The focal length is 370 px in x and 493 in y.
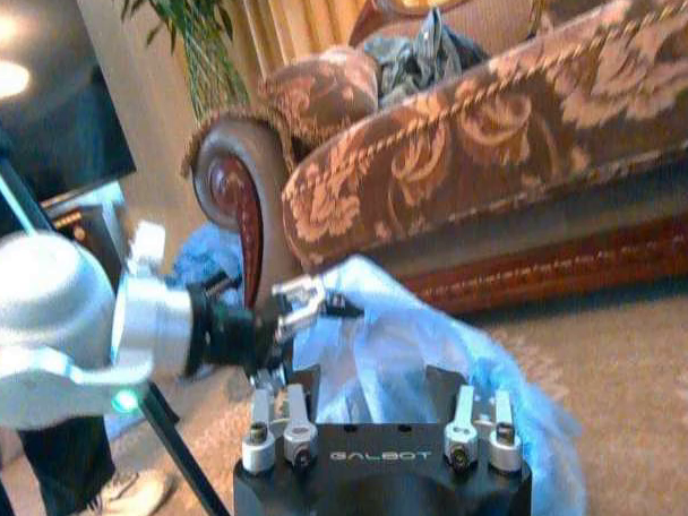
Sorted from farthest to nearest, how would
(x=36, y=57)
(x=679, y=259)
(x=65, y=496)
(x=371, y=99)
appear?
(x=36, y=57), (x=371, y=99), (x=65, y=496), (x=679, y=259)

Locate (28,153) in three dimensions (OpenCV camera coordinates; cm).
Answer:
(-156.5, -39.0, 185.3)

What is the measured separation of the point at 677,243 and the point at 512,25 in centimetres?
93.3

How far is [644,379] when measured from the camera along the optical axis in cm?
63.8

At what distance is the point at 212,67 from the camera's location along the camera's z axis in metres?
1.931

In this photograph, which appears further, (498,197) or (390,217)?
(390,217)

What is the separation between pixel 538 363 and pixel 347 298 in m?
0.549

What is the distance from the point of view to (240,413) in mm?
1078

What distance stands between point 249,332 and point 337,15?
2.185 meters

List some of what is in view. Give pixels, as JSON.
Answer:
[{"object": "bag", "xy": [413, 358]}]

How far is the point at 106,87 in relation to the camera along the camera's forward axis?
209.4cm

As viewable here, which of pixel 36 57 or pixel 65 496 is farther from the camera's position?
pixel 36 57

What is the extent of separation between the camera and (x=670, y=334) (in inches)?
27.44

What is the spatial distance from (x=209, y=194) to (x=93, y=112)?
142.8cm

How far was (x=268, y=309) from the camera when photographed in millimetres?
400

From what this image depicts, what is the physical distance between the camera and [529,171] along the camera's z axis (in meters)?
0.685

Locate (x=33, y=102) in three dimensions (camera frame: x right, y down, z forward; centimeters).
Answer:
(-155.1, -58.3, 186.5)

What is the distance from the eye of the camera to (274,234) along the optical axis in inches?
41.89
